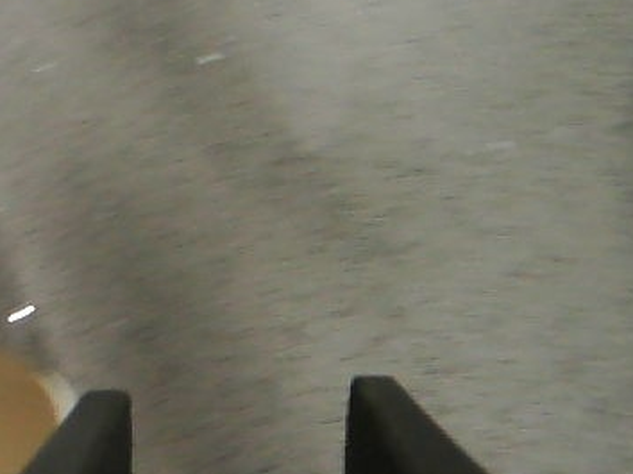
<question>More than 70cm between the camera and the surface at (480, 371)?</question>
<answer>no</answer>
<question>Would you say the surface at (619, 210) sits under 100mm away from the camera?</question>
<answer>no</answer>
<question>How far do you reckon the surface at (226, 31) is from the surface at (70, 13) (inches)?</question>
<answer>roughly 3.1in</answer>
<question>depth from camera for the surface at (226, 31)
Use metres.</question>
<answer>The surface at (226, 31) sits about 0.383m away.</answer>
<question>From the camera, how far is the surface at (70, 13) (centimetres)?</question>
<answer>Approximately 40.2cm.</answer>
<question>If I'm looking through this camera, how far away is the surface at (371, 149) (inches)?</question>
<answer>14.1in from the camera.</answer>
